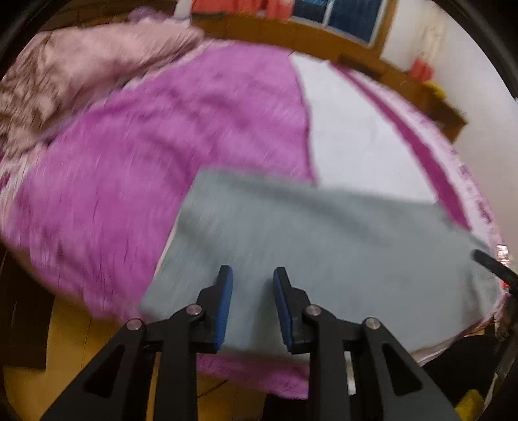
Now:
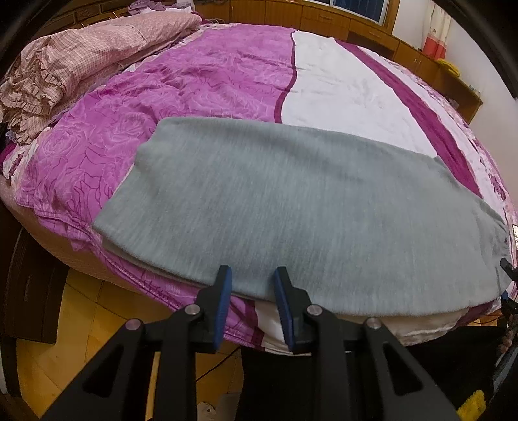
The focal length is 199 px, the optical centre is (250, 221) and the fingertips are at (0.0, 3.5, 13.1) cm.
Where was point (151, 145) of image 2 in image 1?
[195, 206]
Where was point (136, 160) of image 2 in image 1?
[180, 222]
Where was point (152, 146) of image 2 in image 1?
[196, 208]
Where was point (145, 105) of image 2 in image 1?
[163, 140]
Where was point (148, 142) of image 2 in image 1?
[190, 201]
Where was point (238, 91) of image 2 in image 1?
[263, 134]
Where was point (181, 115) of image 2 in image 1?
[212, 162]
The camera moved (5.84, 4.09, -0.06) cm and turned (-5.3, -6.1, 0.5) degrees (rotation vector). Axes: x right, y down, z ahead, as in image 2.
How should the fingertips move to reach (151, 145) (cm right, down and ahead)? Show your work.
Match in image 1: (195, 206)
Lens distortion: too large to triangulate
Estimated depth: about 15.0 cm
Right of the camera: about -8.7 cm
Down from the camera: about -6.7 cm
Offset = (right, down, depth) - fingertips = (-8.7, -6.7, 15.0) - (0.0, 3.5, 13.1) = (-8.7, -10.2, 1.9) cm
Is that point where the fingertips would close? no
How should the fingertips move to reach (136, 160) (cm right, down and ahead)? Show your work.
Match in image 1: (180, 222)
Lens distortion: too large to triangulate
Estimated depth: about 14.2 cm
Right of the camera: about -9.6 cm
Down from the camera: about -5.1 cm
Offset = (right, down, depth) - fingertips = (-9.6, -5.1, 14.2) - (0.0, 3.5, 13.1) = (-9.6, -8.6, 1.1) cm
Is that point where the fingertips would close? no
